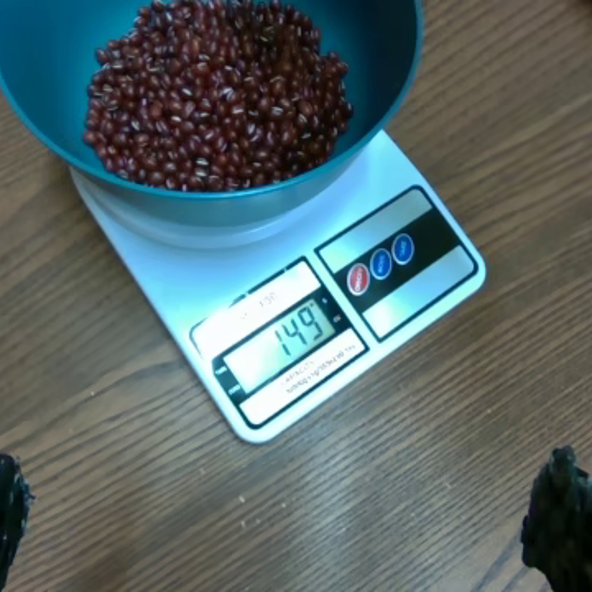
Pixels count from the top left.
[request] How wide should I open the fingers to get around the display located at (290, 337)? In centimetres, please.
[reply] Just about 2.1 cm.
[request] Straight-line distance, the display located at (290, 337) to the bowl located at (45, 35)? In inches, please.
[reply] Around 6.7 in.
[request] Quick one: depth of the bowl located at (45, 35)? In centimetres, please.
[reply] Approximately 22.6 cm.
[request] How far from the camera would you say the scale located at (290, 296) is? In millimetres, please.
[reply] That's 257 mm.
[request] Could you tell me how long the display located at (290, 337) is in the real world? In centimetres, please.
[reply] 5.1 cm.
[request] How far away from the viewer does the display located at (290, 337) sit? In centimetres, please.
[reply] Approximately 25.3 cm.
